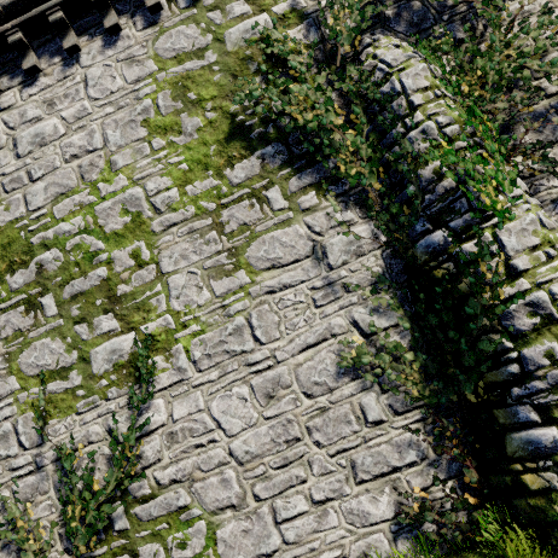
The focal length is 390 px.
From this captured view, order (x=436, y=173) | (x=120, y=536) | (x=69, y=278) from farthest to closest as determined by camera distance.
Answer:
(x=69, y=278) > (x=120, y=536) > (x=436, y=173)

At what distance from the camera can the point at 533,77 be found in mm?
7203

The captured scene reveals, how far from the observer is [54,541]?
7131 millimetres

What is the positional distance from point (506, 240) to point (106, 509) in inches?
318

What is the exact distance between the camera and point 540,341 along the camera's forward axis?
5.54 meters

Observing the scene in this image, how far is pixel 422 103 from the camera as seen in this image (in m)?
6.76

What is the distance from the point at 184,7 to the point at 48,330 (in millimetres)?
7328

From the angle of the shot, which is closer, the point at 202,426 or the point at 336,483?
the point at 336,483

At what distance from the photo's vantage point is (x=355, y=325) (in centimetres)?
697

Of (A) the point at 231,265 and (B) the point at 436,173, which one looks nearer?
(B) the point at 436,173

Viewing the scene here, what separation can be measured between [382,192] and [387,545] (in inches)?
239

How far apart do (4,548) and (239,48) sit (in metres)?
10.8

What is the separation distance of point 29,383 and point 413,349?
737 cm

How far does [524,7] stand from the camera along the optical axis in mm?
7423

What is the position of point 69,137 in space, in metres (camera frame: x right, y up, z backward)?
(-4.43, 3.00, -8.34)

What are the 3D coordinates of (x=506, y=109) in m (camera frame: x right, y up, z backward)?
(4.26, 3.16, -7.18)

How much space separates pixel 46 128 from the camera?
27.7ft

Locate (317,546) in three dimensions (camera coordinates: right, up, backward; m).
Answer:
(0.66, -4.57, -6.52)

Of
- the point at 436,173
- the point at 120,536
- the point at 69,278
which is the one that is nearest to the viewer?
the point at 436,173

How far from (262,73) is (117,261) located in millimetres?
4815

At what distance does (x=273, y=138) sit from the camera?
25.3 ft

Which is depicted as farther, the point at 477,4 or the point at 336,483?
the point at 477,4

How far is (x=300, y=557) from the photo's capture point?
6.53 metres
